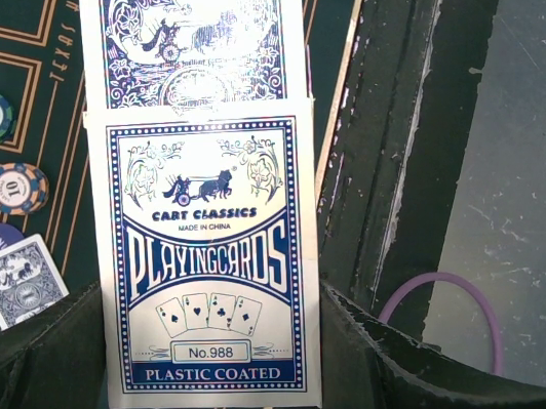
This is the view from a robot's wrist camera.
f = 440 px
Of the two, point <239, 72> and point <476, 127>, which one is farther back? point <476, 127>
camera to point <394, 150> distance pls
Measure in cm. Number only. 38.4
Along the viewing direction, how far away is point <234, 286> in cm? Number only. 12.3
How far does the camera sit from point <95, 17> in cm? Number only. 12.5
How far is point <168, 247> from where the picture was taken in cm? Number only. 12.3
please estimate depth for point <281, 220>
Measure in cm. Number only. 12.5
